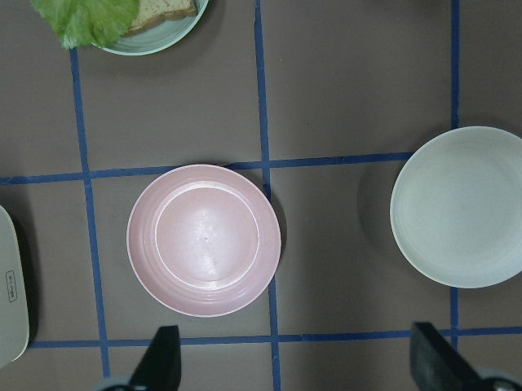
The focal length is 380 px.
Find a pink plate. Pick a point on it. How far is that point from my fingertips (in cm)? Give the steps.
Where the fingertips would meet: at (292, 332), depth ≈ 16.0 cm
Pink plate: at (204, 235), depth ≈ 51.2 cm
Forward = object depth - fingertip depth = 51.2 - 16.0 = 35.2 cm
Right of the fingertips ≈ -9.2 cm
Down from the fingertips ≈ -0.5 cm
Distance = √(forward² + right² + down²) = √(35.2² + (-9.2)² + (-0.5)²) = 36.4 cm
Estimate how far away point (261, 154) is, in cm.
49.9
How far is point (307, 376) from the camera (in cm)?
52.8
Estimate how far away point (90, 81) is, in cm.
49.9
